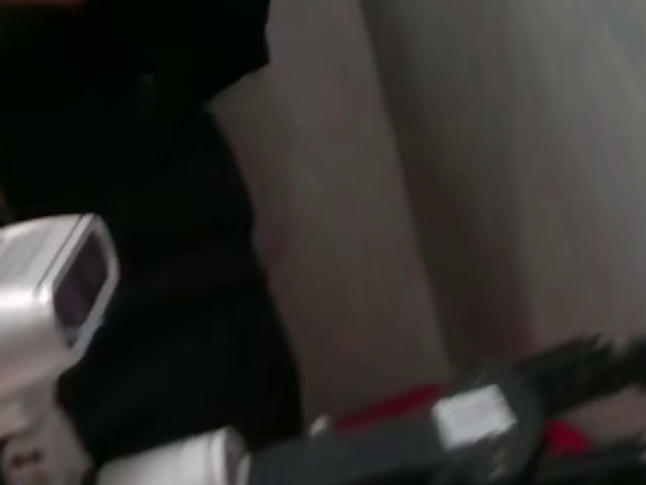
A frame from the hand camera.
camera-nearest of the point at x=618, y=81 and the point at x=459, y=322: The point at x=618, y=81
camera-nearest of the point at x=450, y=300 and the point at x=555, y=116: The point at x=555, y=116
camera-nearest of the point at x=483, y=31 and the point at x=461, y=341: The point at x=483, y=31
